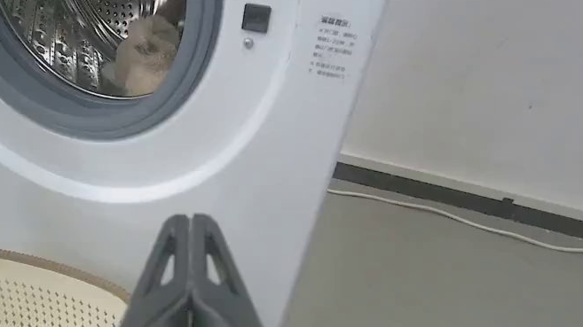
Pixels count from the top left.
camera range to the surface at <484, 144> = 99.1 centimetres
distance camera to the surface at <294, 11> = 37.9 centimetres
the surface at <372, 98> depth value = 97.7 centimetres
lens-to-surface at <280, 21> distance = 38.7 centimetres
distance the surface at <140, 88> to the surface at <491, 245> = 77.6 centimetres
